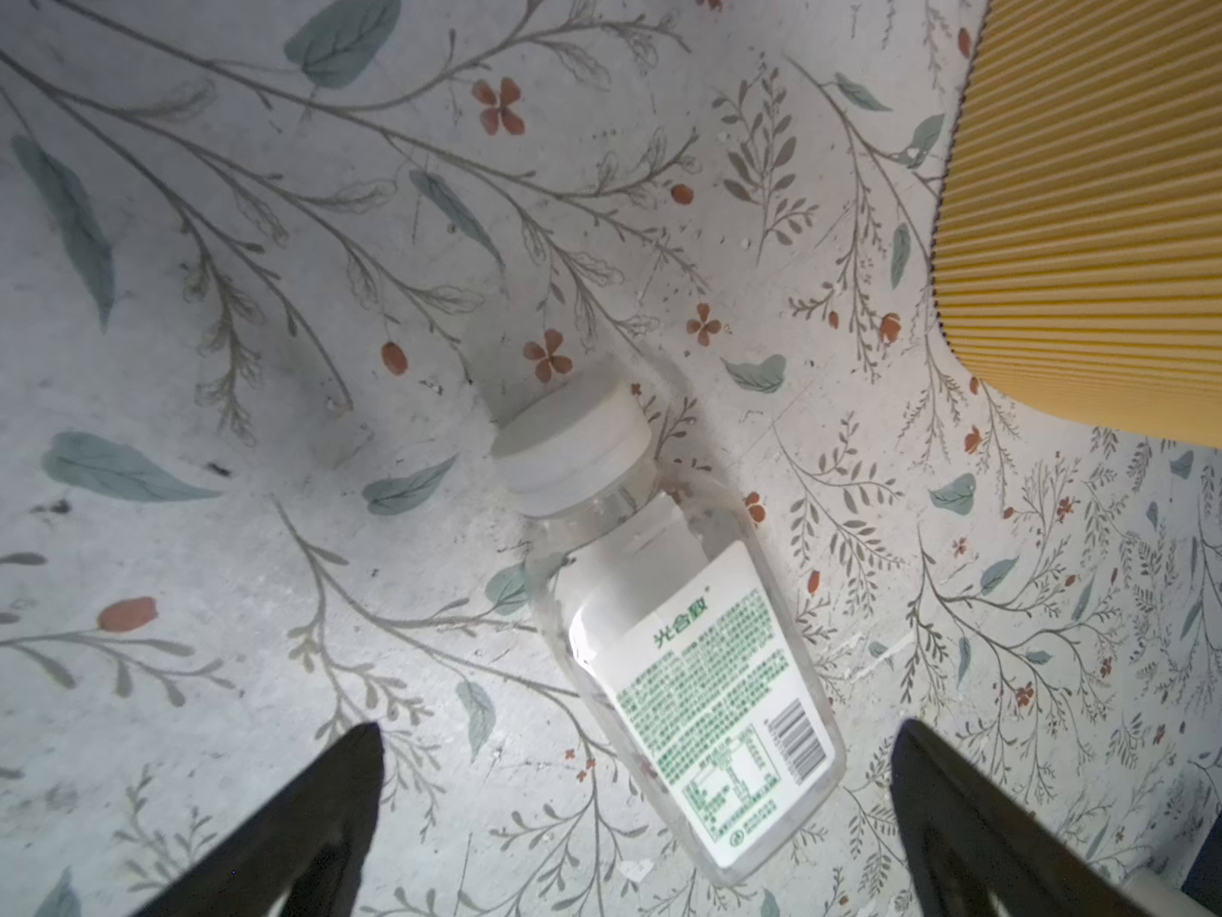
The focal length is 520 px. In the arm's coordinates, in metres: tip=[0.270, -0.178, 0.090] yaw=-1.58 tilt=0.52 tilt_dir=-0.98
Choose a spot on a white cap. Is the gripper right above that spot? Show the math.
White cap: at (571, 444)
Going straight down, the gripper lands at: (561, 647)
Offset right in the image ≈ 0.003 m
Offset up in the image ≈ 0.048 m
Image right, in the arm's axes = (cos(yaw), sin(yaw)) = (cos(-1.58), sin(-1.58)) = (-0.009, -1.000)
Image up, in the arm's axes = (-sin(yaw), cos(yaw)) = (1.000, -0.009)
Move = offset right * image right + offset up * image up = 0.003 * (-0.009, -1.000) + 0.048 * (1.000, -0.009) = (0.048, -0.003) m
Target = tip + move = (0.270, -0.178) + (0.048, -0.003) = (0.318, -0.181) m
Length of the move = sqrt(0.048^2 + (-0.003)^2) = 0.048 m
Lined up (within 0.02 m)? 0.048 >= 0.02, so no
